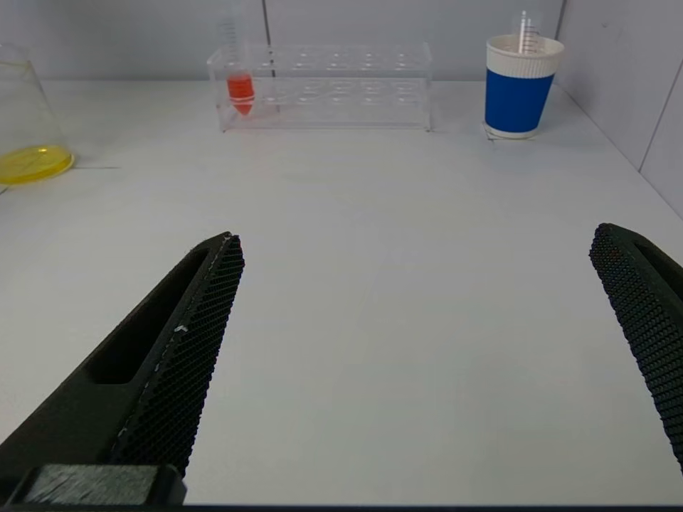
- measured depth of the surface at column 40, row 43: 68.0 cm
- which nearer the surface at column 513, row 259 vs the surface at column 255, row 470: the surface at column 255, row 470
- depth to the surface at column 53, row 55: 68.8 cm
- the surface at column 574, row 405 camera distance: 23.2 cm
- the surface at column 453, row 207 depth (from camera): 38.9 cm
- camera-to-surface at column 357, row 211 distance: 38.9 cm
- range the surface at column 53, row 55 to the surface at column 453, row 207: 63.0 cm
